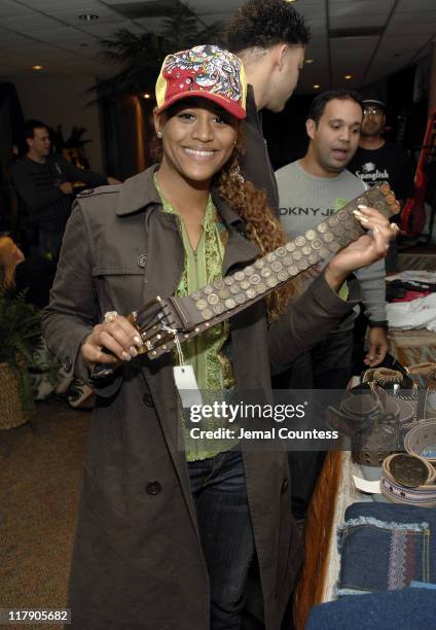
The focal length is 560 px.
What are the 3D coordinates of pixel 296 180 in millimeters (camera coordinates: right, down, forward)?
(350, -597, 2477)

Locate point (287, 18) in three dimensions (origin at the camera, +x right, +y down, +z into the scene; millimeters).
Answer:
(223, -952, 1785)

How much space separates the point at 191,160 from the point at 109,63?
28.2ft

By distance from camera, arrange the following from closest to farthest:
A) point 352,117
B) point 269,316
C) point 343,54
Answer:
point 269,316, point 352,117, point 343,54

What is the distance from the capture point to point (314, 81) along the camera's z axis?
41.6ft

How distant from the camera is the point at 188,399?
3.55 ft

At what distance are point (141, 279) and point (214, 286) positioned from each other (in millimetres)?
167

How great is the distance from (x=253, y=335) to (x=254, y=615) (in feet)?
3.60

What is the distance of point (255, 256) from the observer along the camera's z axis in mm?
1214

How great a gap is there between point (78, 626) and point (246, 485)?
501mm

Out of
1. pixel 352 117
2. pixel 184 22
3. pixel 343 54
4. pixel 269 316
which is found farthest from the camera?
pixel 343 54

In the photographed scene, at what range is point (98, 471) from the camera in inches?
48.2

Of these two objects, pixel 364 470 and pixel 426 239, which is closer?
pixel 364 470

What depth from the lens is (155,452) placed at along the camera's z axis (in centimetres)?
119

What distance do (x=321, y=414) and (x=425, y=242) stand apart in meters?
5.37

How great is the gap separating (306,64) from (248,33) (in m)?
9.33

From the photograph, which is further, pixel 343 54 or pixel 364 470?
pixel 343 54

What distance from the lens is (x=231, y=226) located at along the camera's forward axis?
1269 mm

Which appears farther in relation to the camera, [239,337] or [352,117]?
[352,117]

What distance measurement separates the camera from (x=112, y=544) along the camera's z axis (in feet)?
4.02

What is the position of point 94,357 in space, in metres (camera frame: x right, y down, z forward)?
(-0.23, 0.08, 1.03)

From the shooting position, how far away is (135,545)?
122 centimetres

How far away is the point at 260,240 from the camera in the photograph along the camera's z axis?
129 centimetres
